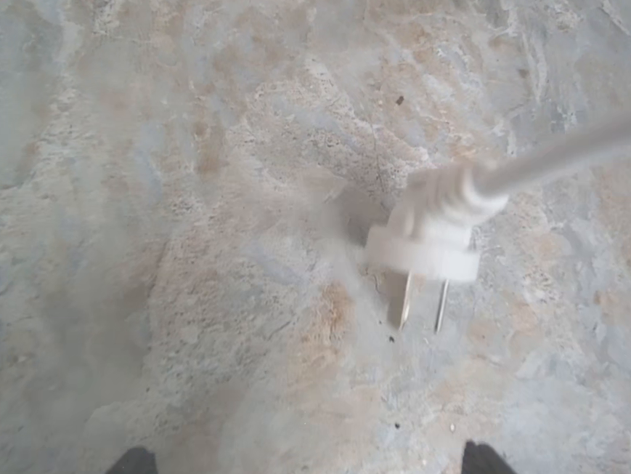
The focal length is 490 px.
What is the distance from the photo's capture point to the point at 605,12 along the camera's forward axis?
23.8cm

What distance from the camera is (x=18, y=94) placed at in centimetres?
13.2

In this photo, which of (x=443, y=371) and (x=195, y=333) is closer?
(x=195, y=333)

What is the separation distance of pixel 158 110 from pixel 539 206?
150 mm

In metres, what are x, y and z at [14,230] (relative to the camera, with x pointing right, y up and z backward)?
(-0.078, 0.002, -0.127)

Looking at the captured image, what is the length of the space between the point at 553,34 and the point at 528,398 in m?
0.152

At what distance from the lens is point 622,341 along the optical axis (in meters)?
0.200

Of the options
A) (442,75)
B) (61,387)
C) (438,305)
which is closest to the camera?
(61,387)

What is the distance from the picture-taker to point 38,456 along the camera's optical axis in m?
0.122

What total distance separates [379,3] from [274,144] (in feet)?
0.246

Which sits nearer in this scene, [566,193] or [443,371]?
[443,371]

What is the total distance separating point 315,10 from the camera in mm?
174

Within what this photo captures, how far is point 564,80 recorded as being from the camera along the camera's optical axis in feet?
0.713

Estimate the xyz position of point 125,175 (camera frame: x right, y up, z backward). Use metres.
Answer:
(-0.055, 0.017, -0.140)

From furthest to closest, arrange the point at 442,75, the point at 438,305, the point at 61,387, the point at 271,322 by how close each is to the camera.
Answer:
the point at 442,75, the point at 438,305, the point at 271,322, the point at 61,387

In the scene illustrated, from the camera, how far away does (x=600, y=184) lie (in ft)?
0.699

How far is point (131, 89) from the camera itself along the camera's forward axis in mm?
144

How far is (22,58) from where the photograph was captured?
0.134m

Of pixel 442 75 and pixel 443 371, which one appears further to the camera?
pixel 442 75

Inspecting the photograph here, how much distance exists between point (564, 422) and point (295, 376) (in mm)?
103

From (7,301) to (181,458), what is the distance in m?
0.058

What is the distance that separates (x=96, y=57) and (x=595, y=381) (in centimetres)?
20.5

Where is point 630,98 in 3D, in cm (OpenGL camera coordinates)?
(15.3, 6.4, -23.2)
